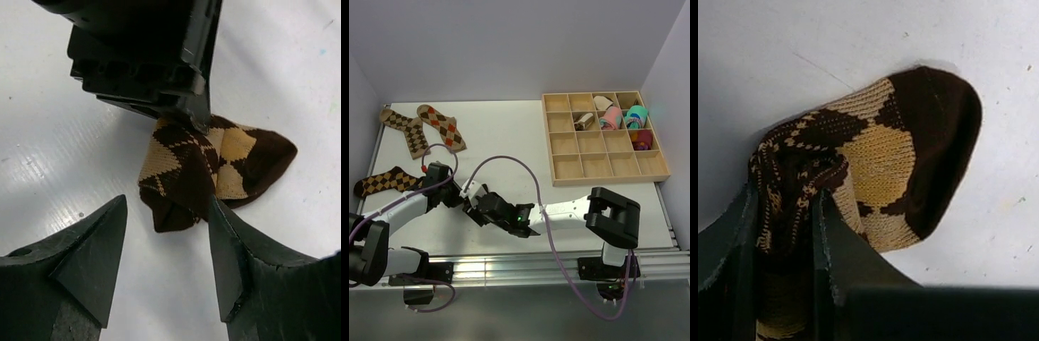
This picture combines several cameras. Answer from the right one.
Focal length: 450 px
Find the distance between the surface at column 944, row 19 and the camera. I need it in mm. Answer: ~173 mm
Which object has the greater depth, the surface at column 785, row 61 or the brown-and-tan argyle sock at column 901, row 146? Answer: The brown-and-tan argyle sock at column 901, row 146
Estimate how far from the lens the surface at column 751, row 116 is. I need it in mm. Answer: ~143 mm
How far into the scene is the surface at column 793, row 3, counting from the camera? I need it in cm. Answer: ~13.1 cm
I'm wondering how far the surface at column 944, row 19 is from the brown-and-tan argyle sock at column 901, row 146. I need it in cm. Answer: ~5.3 cm
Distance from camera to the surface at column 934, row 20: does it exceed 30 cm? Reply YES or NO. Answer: NO
